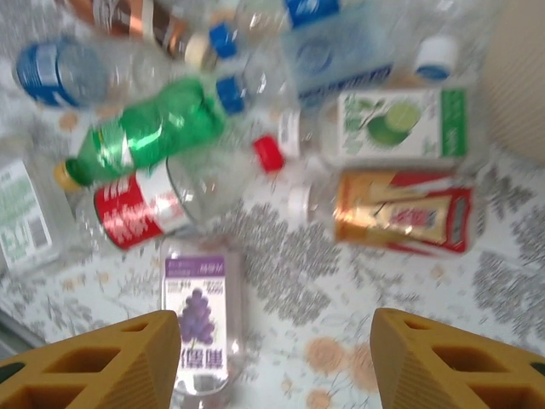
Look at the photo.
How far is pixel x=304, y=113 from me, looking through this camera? Approx. 27.6 centimeters.
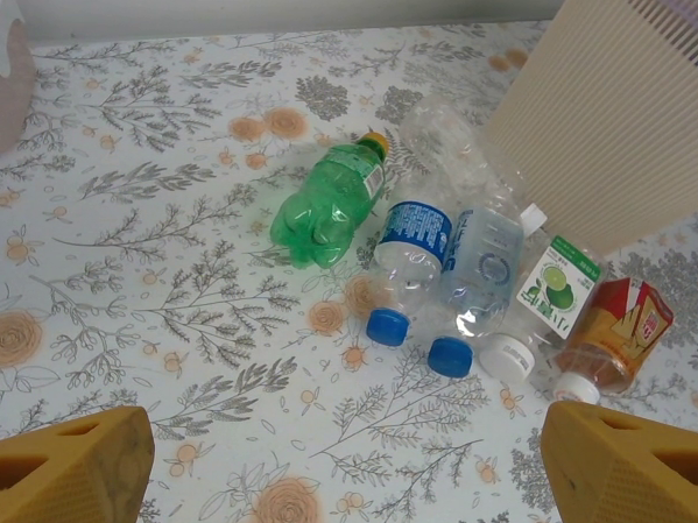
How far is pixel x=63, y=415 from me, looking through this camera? Approx. 29.1 centimeters.
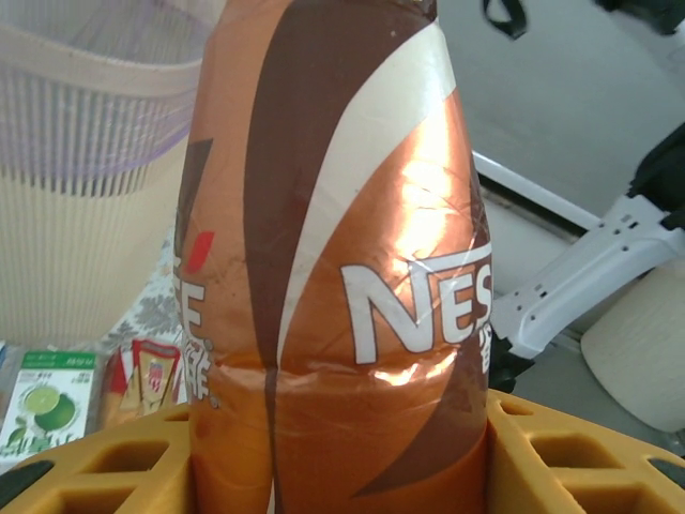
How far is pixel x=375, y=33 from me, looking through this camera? Approx. 5.9 centimeters.
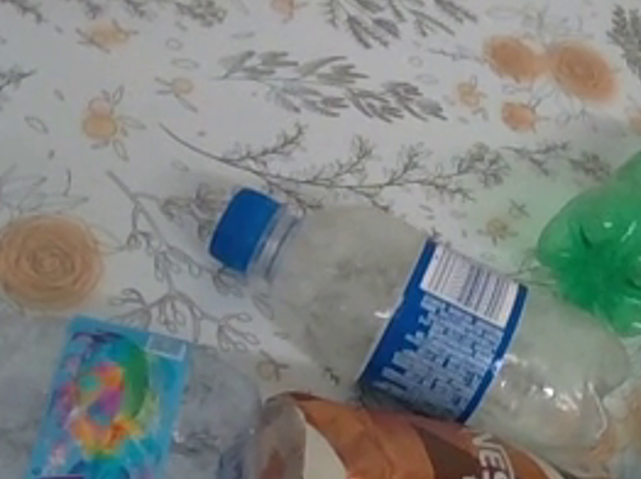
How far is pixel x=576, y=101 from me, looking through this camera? Approx. 48.8 centimeters.
